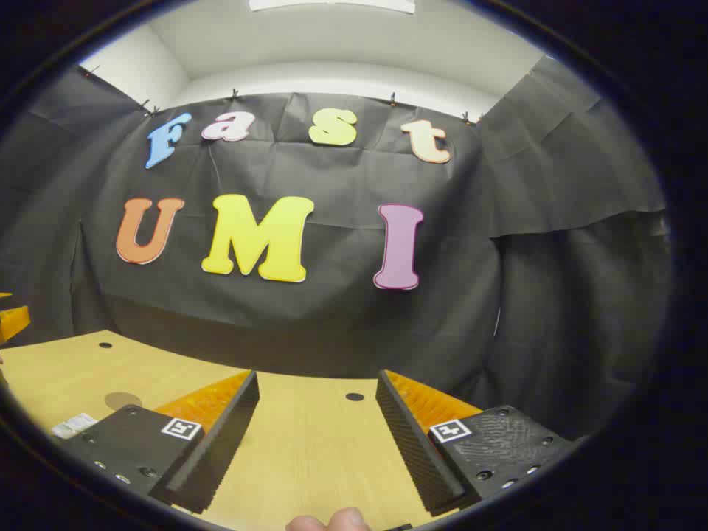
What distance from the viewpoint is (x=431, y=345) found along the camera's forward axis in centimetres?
90.4

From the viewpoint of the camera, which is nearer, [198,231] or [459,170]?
[198,231]

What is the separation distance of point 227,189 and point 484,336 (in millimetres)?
1370

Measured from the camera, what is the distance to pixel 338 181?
947 millimetres

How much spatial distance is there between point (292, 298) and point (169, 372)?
22.05 inches

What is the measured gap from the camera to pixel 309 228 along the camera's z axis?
2.889ft

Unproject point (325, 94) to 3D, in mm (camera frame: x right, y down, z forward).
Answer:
(-114, -1160, 1047)

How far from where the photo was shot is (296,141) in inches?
38.13

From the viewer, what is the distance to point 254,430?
0.391 meters

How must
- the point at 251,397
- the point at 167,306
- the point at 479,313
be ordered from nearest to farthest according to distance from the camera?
1. the point at 251,397
2. the point at 167,306
3. the point at 479,313

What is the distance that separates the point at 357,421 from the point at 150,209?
1.308 m

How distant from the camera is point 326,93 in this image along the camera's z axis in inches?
41.27

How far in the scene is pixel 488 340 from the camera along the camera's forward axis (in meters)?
0.931

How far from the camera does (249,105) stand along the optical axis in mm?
975

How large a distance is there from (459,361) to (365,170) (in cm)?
104.6

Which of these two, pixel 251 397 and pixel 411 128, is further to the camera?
pixel 411 128

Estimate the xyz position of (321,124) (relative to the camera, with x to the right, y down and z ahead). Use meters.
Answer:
(-0.132, -0.820, 1.000)

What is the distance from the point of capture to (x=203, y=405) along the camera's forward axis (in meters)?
0.079

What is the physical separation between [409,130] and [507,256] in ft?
2.805

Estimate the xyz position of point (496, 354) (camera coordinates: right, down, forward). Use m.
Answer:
(0.677, 0.446, 0.875)

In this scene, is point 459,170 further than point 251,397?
Yes

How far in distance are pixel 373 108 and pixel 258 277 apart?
3.987ft

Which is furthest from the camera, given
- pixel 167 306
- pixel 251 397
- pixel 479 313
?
pixel 479 313
